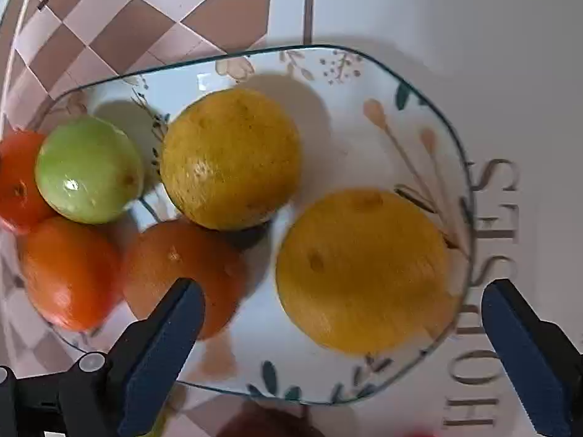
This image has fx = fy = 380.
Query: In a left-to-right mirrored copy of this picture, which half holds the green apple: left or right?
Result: right
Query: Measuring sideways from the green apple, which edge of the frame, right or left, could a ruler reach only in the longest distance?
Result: right
